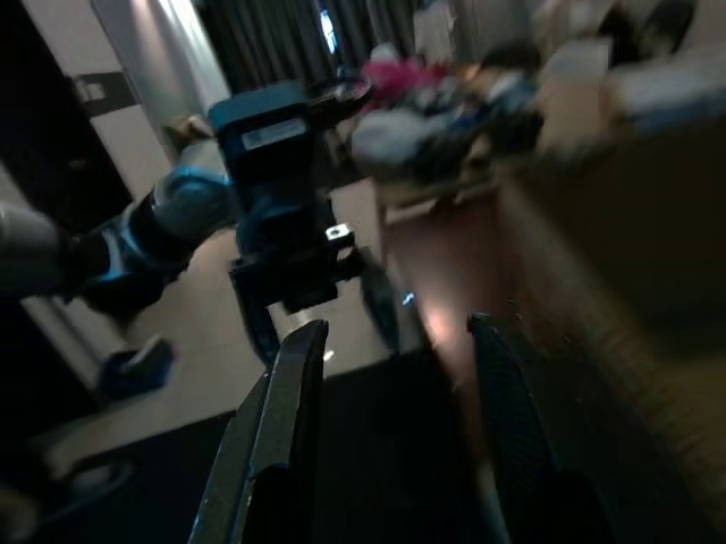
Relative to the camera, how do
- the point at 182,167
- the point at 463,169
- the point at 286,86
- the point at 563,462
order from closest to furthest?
the point at 563,462 < the point at 286,86 < the point at 182,167 < the point at 463,169

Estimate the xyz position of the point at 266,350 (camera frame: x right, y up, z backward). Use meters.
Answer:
(-0.070, -0.061, -0.325)

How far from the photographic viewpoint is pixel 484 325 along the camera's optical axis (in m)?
0.102

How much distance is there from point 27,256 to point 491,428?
1.280 feet

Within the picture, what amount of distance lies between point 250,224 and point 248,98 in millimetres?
76

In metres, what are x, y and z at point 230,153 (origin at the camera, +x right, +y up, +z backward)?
(-0.074, 0.062, -0.253)

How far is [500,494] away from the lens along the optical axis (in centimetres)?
8.0

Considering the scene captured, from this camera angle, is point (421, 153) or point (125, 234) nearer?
point (125, 234)

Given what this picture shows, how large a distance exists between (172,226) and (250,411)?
33.9cm

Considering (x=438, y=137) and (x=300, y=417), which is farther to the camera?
(x=438, y=137)

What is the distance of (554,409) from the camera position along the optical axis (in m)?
0.073

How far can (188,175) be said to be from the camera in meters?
0.352

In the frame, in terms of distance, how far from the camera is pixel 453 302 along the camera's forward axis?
0.555 metres

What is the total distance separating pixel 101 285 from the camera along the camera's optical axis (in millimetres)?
398

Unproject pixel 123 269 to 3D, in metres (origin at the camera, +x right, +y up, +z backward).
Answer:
(-0.213, -0.003, -0.401)

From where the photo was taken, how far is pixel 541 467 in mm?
68

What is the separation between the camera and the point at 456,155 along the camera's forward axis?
0.953 metres

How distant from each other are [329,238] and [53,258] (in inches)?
9.58

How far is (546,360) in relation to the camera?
0.086 meters

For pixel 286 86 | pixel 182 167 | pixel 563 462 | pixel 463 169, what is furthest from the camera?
pixel 463 169

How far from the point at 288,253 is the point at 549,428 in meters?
0.252

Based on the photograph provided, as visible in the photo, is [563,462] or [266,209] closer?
[563,462]

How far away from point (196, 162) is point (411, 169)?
2.147ft
